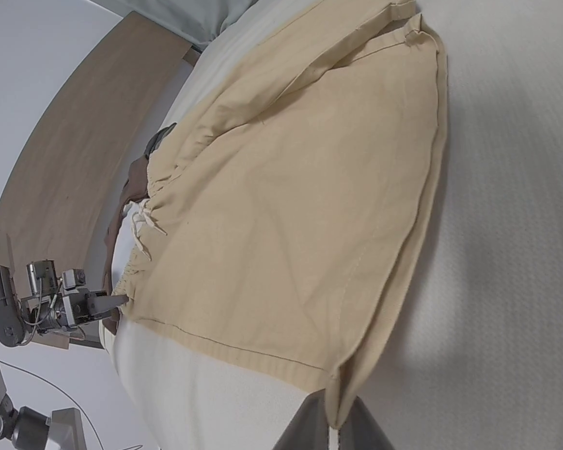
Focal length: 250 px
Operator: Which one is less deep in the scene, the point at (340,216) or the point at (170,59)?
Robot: The point at (340,216)
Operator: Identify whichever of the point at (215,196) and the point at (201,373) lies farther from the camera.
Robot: The point at (215,196)
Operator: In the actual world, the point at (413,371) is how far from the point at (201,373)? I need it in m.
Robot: 0.179m
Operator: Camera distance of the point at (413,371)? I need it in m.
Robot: 0.080m
